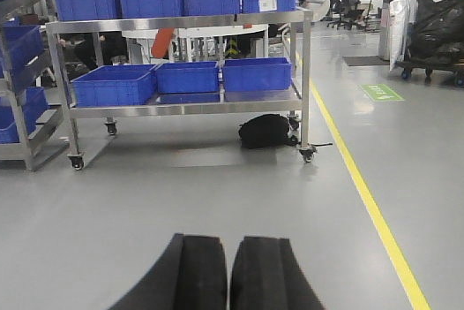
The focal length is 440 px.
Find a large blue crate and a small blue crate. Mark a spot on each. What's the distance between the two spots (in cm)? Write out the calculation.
Large blue crate: pixel (190, 77), depth ≈ 289.0 cm
Small blue crate: pixel (123, 84), depth ≈ 259.8 cm
Gap across the image ≈ 39.6 cm
Depth gap = 289.0 - 259.8 = 29.2 cm
Distance = sqrt(gap across the image^2 + depth gap^2) = sqrt(39.6^2 + 29.2^2) = 49.2 cm
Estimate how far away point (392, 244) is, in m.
1.822
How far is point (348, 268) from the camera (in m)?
1.683
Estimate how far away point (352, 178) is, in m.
2.419
